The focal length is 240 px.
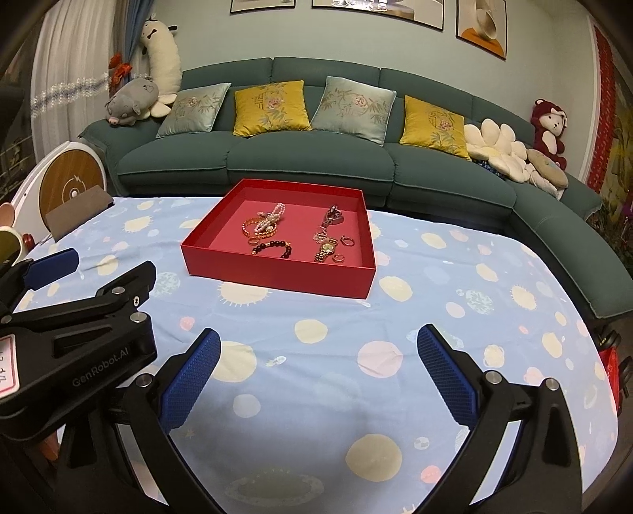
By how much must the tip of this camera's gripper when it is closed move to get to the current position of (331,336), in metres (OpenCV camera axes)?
(0.015, 0.048, 0.120)

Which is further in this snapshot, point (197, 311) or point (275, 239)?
point (275, 239)

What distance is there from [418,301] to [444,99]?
1611mm

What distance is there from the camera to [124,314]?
73 mm

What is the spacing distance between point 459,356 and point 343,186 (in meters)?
0.938

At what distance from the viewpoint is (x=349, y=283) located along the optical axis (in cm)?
27.9

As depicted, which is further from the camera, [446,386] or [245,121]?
[245,121]

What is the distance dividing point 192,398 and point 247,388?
5.34 inches

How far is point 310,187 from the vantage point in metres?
0.458

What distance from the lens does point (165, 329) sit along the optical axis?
8.97 inches

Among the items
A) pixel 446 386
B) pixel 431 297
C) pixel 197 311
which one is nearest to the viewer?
pixel 446 386

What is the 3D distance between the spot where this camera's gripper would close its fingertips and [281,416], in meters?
0.116

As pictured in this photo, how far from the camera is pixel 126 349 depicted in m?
0.065

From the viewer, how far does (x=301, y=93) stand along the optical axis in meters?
1.206

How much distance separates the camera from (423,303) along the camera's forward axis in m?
0.293

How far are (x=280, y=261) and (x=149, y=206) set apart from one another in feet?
1.318

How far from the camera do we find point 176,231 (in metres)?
0.383

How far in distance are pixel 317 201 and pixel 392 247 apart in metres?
0.175

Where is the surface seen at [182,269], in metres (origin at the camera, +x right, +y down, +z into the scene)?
(-0.191, 0.018, 0.310)

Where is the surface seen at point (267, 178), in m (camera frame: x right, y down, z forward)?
(-0.202, -0.320, 0.945)

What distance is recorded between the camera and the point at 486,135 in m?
1.138

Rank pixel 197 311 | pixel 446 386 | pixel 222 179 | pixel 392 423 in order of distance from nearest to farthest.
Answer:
1. pixel 446 386
2. pixel 392 423
3. pixel 197 311
4. pixel 222 179

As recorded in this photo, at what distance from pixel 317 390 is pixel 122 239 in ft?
1.397

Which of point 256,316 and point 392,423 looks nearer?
point 392,423

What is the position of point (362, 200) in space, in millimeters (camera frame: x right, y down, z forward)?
(82, -99, 419)

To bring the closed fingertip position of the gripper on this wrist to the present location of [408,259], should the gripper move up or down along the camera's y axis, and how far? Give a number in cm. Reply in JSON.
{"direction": "up", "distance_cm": 3.2}

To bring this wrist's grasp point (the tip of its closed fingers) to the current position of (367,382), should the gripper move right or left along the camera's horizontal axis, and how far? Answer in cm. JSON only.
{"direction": "right", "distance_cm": 4.7}
